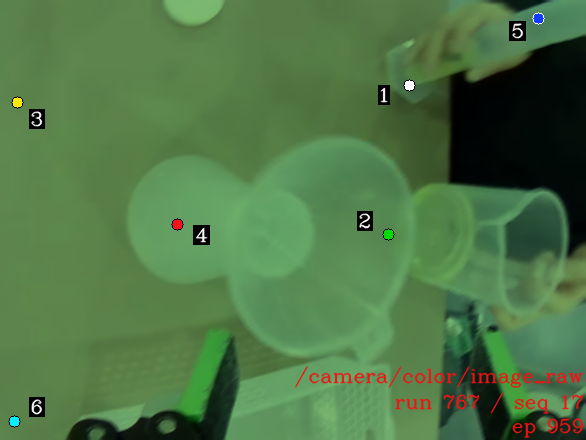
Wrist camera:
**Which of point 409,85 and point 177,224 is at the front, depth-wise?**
Point 177,224

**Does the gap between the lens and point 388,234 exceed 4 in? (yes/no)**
Yes

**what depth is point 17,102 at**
12.2 in

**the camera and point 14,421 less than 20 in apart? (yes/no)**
Yes

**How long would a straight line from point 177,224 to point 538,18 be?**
13.4 in

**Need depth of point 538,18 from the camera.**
11.7 in

